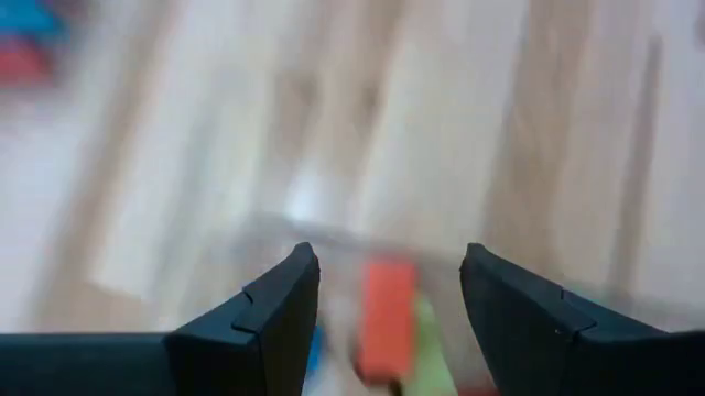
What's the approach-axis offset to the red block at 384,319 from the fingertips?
8.2cm
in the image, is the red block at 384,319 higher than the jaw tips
no
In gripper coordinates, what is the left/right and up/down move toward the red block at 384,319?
right: 0.7cm and down: 8.5cm
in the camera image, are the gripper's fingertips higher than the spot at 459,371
yes
